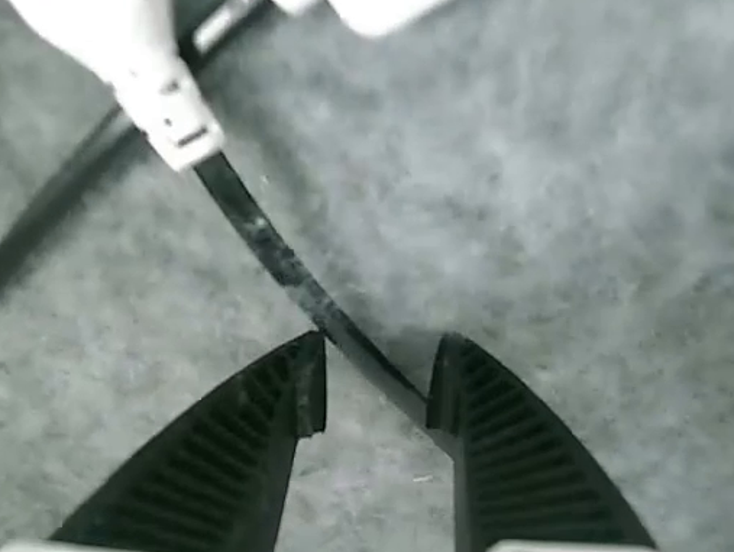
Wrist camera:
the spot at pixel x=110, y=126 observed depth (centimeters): 11
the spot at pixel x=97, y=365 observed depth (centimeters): 14
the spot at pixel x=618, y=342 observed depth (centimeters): 13
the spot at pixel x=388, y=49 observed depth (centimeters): 11
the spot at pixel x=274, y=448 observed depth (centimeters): 10
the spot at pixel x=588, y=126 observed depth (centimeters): 11
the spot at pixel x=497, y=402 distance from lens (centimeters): 11
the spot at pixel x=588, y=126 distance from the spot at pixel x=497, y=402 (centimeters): 5
